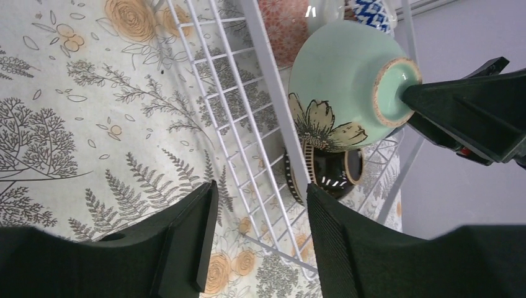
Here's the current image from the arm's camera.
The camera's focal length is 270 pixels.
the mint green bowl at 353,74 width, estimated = 0.095 meters
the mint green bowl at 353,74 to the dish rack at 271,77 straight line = 0.071 meters
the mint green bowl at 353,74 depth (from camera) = 0.194 meters
